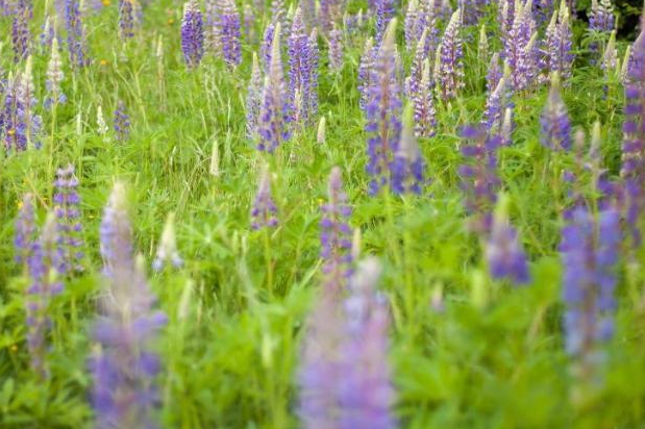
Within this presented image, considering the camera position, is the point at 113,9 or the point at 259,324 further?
the point at 113,9

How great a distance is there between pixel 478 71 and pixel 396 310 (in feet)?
11.5

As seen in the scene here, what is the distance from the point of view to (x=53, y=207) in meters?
4.30

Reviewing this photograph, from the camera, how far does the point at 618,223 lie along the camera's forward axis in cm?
359

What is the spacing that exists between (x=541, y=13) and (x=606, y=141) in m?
2.21

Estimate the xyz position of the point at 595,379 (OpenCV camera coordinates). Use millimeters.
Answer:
(664, 406, 2360)

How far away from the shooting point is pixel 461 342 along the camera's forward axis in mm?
2438

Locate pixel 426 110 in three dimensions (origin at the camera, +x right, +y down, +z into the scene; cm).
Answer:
(52, -53, 484)

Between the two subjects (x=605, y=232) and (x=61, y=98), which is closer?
(x=605, y=232)

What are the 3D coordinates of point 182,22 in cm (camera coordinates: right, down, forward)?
(-107, -147, 715)

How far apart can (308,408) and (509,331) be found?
60 cm

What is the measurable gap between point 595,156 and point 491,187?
1.48 feet

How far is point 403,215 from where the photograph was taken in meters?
3.68

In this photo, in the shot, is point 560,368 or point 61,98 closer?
point 560,368

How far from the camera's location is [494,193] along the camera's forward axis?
12.9 feet

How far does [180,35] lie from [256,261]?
12.7 feet

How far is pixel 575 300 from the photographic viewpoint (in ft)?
7.57

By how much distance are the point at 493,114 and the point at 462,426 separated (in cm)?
260

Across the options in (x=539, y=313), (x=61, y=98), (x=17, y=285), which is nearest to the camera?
(x=539, y=313)

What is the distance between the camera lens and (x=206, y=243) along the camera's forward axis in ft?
11.9

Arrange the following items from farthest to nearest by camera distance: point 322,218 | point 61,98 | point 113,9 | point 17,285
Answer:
point 113,9 > point 61,98 > point 322,218 > point 17,285

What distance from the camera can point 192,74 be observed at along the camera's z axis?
668 cm

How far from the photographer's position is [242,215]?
4317 millimetres
